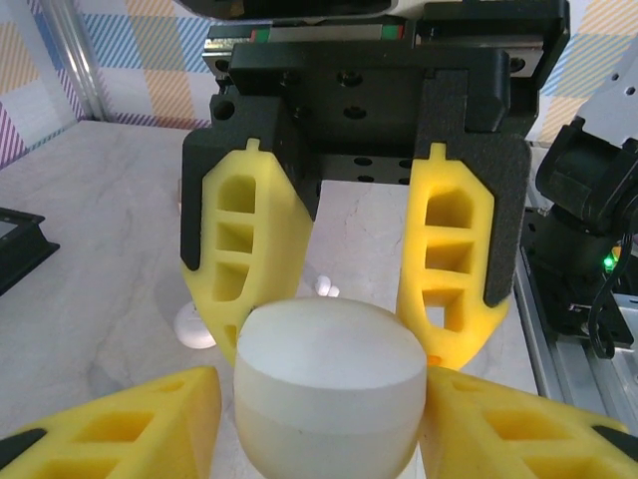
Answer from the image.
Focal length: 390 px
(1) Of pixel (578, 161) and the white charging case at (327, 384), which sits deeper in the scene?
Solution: pixel (578, 161)
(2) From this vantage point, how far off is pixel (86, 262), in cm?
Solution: 42.1 cm
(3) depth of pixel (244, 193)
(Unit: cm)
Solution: 11.0 cm
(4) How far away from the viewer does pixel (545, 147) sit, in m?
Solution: 0.630 m
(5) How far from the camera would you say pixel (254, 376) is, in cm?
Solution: 7.1 cm
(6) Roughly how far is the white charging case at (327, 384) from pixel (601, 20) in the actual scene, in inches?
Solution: 27.1 in
